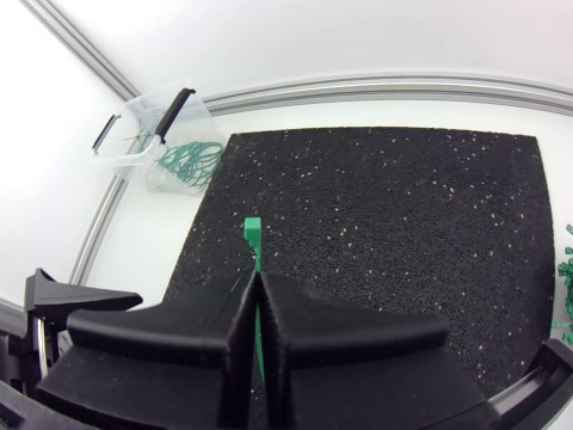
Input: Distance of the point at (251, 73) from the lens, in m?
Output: 0.548m
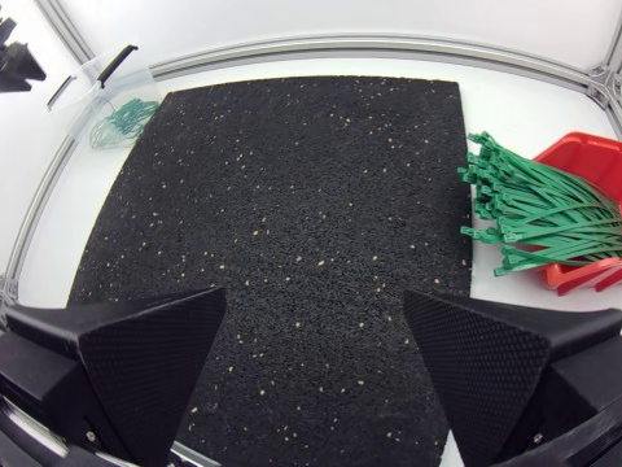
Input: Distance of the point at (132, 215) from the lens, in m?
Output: 0.424m
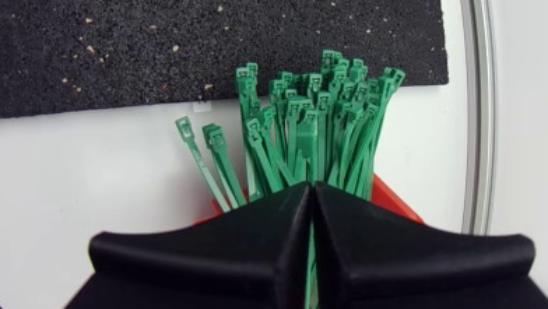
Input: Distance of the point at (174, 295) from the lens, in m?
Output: 0.042m
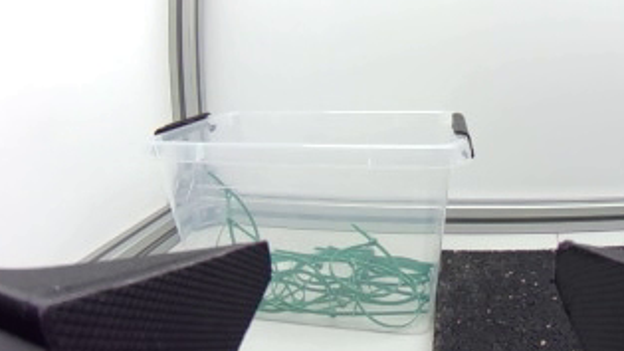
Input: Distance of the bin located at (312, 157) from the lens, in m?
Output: 0.334m
